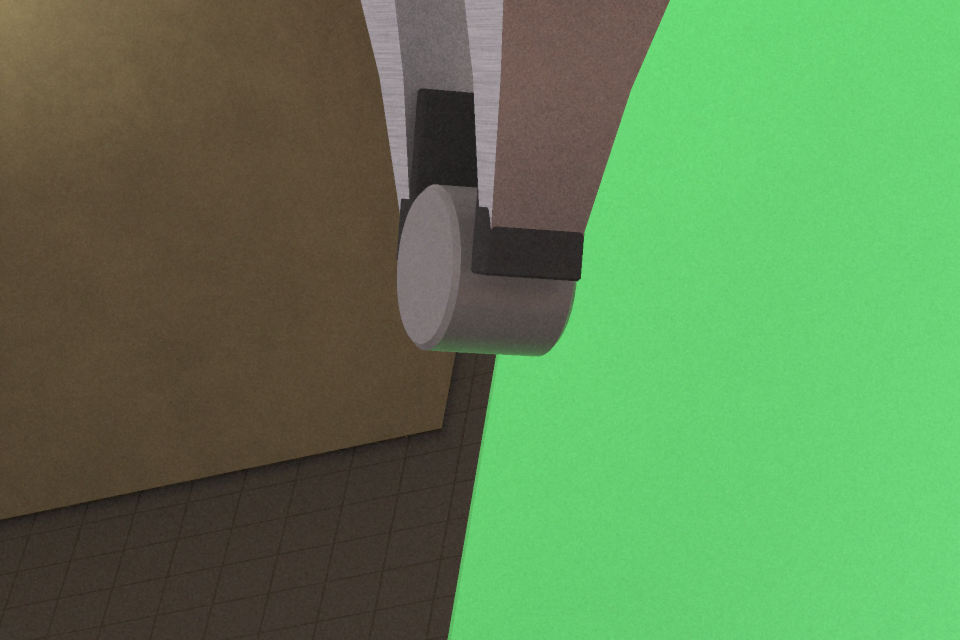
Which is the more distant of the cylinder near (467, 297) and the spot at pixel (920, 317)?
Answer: The spot at pixel (920, 317)
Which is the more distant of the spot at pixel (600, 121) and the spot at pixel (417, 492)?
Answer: The spot at pixel (417, 492)
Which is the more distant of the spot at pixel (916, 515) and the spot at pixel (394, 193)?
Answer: The spot at pixel (394, 193)
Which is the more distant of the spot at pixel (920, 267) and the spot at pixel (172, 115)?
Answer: The spot at pixel (172, 115)
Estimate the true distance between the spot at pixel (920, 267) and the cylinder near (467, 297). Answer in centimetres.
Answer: 44.7 cm
